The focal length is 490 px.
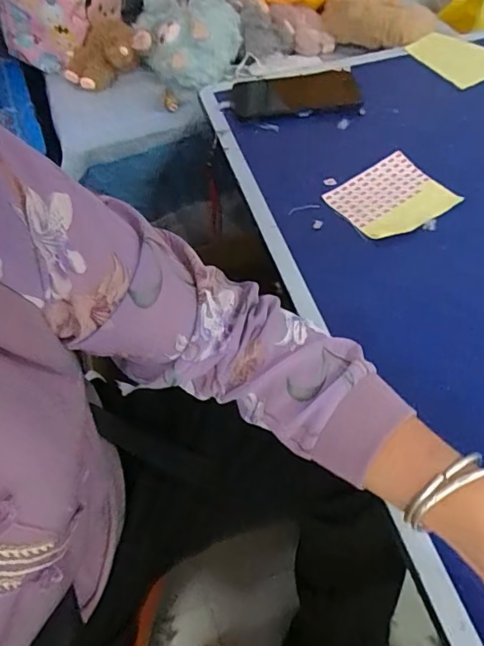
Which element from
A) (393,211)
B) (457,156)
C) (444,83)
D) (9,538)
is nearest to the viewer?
(9,538)

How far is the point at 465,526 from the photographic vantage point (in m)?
0.28

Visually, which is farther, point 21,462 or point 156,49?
point 156,49

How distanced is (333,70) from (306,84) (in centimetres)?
5.0

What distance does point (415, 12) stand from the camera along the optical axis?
706mm

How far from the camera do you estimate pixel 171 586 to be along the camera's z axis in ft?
2.71

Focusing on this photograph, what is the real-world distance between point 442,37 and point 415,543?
68.1 centimetres

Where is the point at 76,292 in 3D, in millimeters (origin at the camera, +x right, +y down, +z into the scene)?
(-88, -16, 263)

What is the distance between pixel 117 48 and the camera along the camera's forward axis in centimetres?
68.9

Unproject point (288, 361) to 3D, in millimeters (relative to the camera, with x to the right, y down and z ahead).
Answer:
(33, 27, 346)

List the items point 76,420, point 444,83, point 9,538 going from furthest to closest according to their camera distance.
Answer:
point 444,83 > point 76,420 > point 9,538

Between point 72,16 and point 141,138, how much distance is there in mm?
207

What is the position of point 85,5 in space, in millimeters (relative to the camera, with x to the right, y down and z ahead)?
(-220, -447, 698)

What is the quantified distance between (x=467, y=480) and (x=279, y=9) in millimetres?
718

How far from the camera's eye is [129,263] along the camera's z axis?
28.4cm

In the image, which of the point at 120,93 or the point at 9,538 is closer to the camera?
the point at 9,538

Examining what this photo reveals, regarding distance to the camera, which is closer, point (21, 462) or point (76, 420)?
point (21, 462)

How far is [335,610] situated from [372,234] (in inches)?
19.23

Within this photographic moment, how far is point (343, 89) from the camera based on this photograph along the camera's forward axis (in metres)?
0.66

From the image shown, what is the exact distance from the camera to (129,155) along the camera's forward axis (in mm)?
706

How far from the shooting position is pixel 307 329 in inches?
14.32

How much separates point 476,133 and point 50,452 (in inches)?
23.27

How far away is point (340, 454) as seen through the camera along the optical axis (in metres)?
0.35
